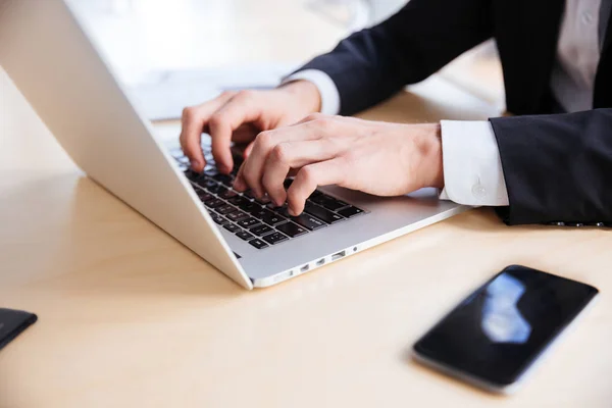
> The smartphone at x=503, y=326 width?
Something like 2.7 in.
> How far is the smartphone at x=503, y=326 from the laptop keyboard at x=260, y=211?
About 10.6 in, straight-line.
> Which object lies further away from the lens, the smartphone at x=503, y=326 or the laptop keyboard at x=260, y=211?
The laptop keyboard is farther.
